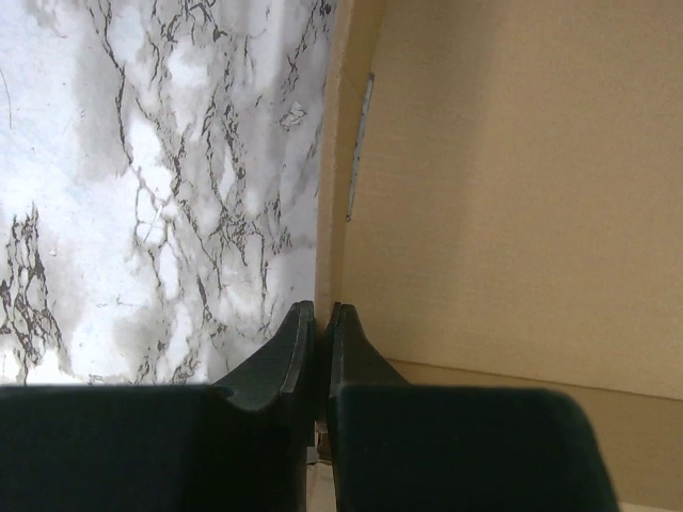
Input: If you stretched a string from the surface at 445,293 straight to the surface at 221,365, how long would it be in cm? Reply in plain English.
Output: That's roughly 10.7 centimetres.
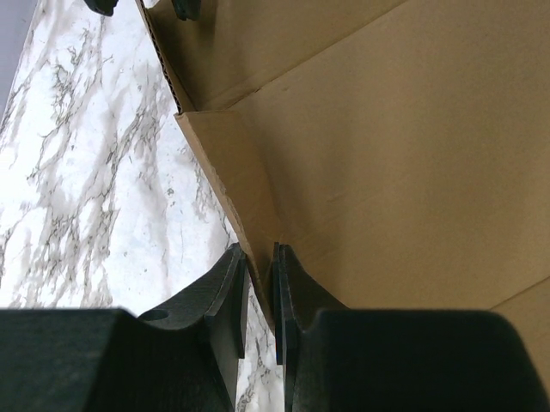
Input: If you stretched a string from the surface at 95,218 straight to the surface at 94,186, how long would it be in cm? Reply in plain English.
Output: That's roughly 3.5 centimetres.
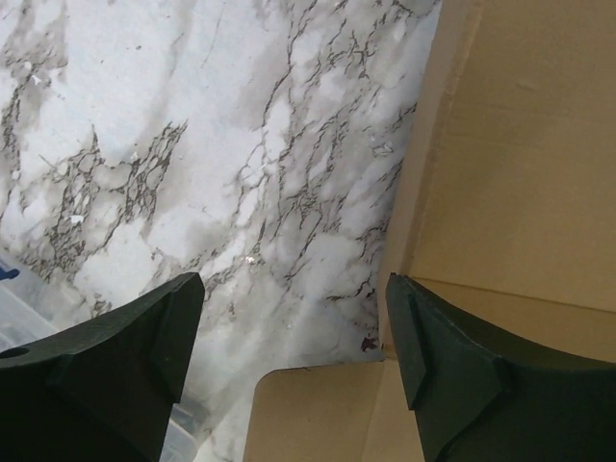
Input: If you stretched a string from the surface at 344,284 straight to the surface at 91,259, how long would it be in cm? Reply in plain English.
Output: That's roughly 16.0 centimetres.
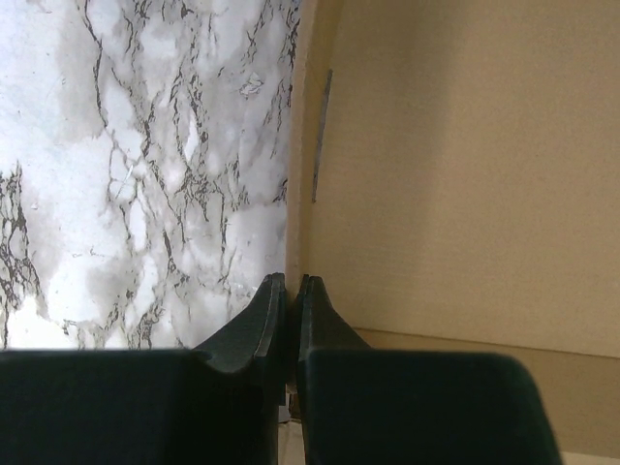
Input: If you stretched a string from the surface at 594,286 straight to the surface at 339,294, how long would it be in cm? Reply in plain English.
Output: That's roughly 12.6 centimetres.
